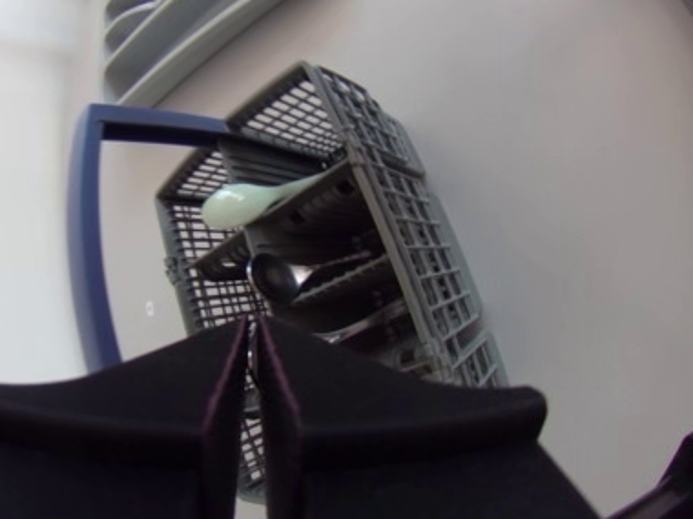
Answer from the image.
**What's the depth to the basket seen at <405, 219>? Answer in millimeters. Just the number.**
198

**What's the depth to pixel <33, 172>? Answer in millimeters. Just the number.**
603

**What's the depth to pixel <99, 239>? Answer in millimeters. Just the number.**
135

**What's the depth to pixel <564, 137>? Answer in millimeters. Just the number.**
235

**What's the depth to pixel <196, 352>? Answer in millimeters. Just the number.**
72

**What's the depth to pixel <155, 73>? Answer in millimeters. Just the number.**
376

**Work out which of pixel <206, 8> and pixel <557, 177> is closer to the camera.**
pixel <557, 177>

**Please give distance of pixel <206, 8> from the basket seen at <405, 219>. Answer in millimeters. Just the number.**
379

